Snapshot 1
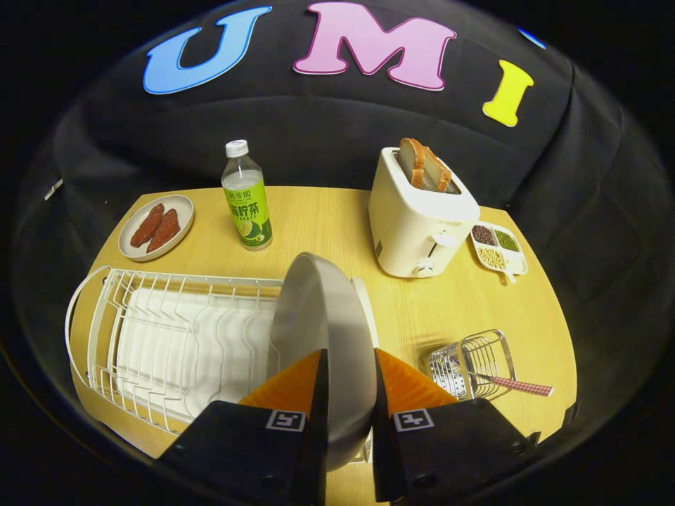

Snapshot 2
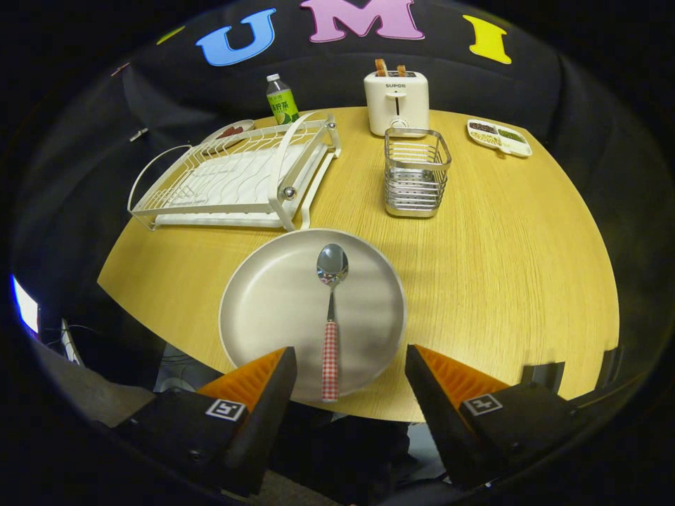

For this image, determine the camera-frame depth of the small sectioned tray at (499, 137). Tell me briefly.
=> The depth is 34.7 cm.
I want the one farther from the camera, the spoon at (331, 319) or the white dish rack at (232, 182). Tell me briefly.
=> The white dish rack is further away.
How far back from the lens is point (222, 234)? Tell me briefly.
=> Looks like 32.7 cm.
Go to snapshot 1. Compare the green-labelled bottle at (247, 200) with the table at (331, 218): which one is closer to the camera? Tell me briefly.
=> The nearer one is the green-labelled bottle.
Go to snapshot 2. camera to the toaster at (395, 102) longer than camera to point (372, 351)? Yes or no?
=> yes
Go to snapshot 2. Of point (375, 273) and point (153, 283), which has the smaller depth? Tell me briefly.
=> Point (375, 273), I think.
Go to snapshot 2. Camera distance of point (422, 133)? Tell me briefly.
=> Its depth is about 24.4 cm.
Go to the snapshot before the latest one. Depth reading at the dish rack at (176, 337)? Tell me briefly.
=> Somewhere near 24.9 cm.
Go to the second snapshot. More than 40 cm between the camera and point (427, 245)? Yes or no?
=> no
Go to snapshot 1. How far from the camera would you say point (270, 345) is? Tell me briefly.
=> I'd estimate 25.6 cm.
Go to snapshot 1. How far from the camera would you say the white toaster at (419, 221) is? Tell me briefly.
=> Around 26.4 cm.
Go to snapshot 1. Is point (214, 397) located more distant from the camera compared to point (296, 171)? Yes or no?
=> no
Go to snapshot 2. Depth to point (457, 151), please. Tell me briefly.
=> Approximately 35.3 cm.
